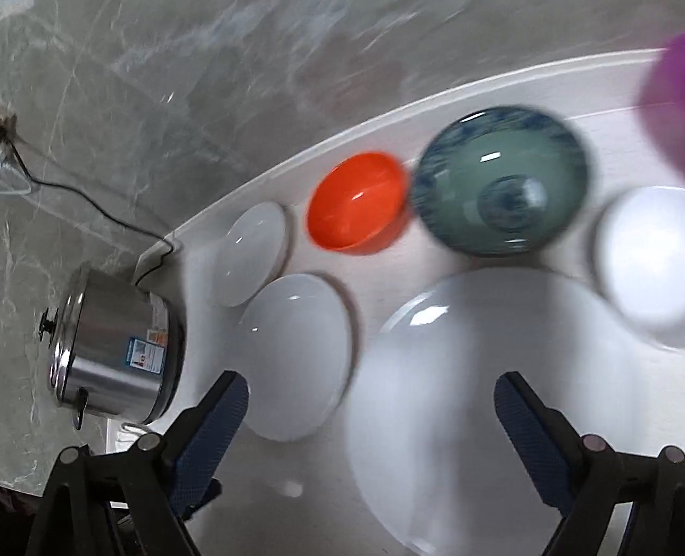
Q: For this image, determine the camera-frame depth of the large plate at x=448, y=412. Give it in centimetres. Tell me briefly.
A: Somewhere near 22.7 cm.
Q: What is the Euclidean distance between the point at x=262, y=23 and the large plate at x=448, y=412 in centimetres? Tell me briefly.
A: ~36.8 cm
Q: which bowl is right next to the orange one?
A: the green bowl with blue patterns
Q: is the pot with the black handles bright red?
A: no, the pot is silver metal.
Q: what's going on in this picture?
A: a gripper is over a white surface with several plates and bowls on it, with a metal pot off to the side and grey marble-look stone behind.
